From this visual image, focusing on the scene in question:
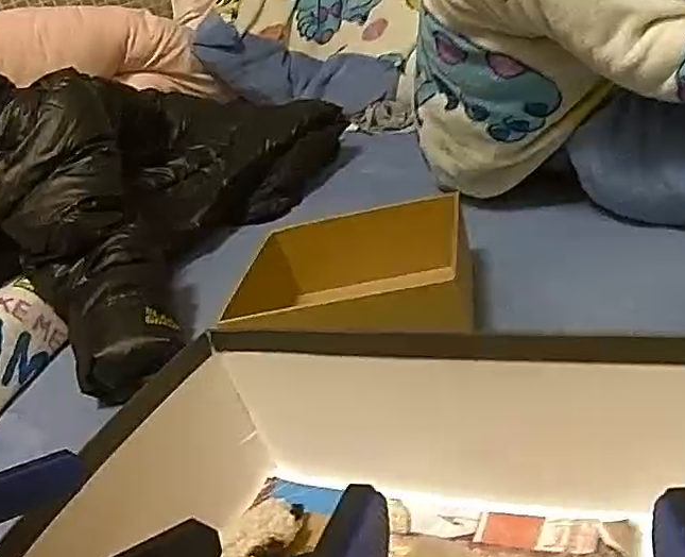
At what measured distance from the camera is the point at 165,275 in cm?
71.1

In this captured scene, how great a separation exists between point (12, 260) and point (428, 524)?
0.66 m

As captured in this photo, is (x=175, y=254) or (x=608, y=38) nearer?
(x=608, y=38)

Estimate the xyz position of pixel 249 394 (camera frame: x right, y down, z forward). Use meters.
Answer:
(-0.064, 0.076, 0.431)

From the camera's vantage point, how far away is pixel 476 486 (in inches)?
13.93

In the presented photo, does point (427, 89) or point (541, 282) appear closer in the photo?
point (541, 282)

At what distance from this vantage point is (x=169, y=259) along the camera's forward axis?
2.959 ft

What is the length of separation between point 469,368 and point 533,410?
38mm

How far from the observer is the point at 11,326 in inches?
28.47

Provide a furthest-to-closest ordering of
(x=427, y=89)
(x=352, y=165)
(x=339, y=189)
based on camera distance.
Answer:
(x=352, y=165) > (x=339, y=189) > (x=427, y=89)

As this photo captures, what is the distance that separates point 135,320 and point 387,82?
2.446 feet

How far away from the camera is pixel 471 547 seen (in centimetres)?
33.2

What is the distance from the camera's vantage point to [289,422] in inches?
16.62

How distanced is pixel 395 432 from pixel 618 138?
387 mm

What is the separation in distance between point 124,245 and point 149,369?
180 millimetres

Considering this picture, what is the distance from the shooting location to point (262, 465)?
45.0cm

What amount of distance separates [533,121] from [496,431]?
1.298ft

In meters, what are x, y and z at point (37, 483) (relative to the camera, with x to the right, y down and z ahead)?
(-0.128, 0.077, 0.235)

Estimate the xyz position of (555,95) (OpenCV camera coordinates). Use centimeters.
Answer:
(20.0, -18.1, 59.2)

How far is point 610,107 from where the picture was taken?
58.2cm

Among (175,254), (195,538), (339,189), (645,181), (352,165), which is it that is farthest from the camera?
(352,165)

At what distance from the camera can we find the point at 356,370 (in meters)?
0.36

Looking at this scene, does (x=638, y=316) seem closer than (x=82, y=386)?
Yes
